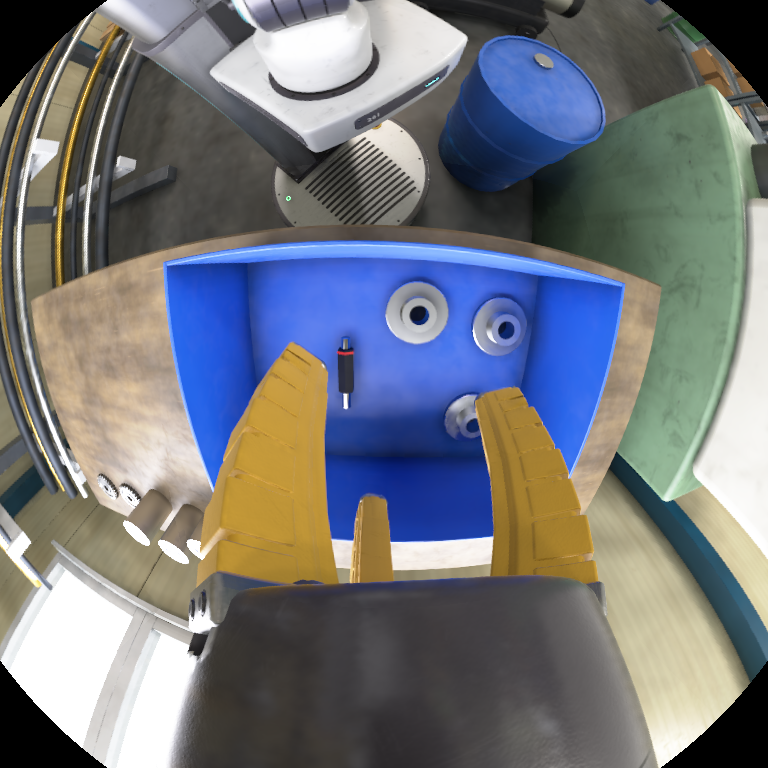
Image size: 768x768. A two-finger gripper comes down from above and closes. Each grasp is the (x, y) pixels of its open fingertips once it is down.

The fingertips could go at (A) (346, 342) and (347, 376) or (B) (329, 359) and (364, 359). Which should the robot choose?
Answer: B

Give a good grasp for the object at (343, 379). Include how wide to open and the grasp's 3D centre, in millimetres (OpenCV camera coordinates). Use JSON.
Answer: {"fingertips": [[331, 370], [362, 371]], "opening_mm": 41, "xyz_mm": [-50, -17, 381]}

